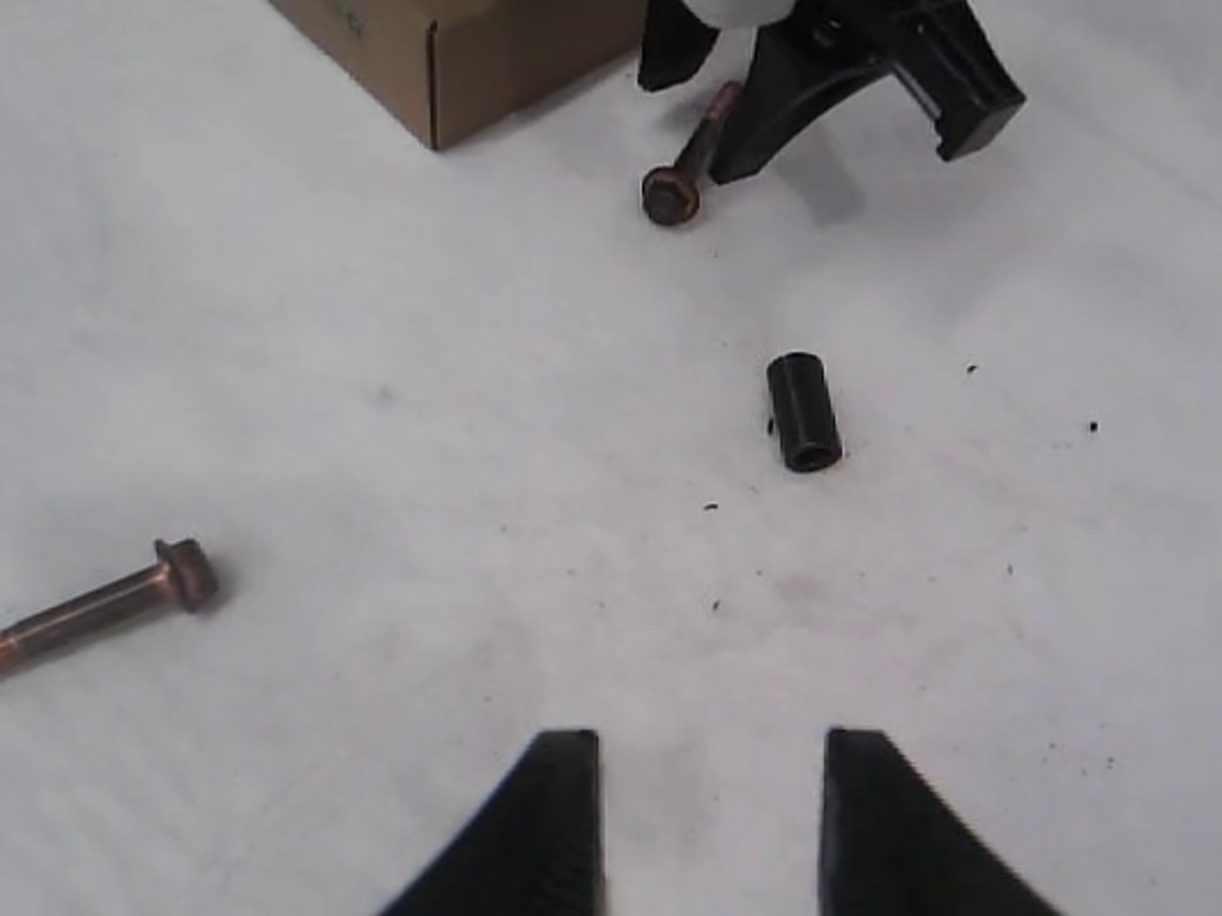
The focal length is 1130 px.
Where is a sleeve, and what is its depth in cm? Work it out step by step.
Position in the image: (806, 413)
Opposite edges: (786, 355), (813, 470)
Apparent size = sqrt((813 - 786)^2 + (470 - 355)^2) = 118 px
Real size ≈ 3.6 cm
Distance = focal length * real size / apparent size = 1130 * 3.6 / 118 = 34.5 cm
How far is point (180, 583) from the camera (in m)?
0.281
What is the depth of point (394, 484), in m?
0.320
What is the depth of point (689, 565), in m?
0.325
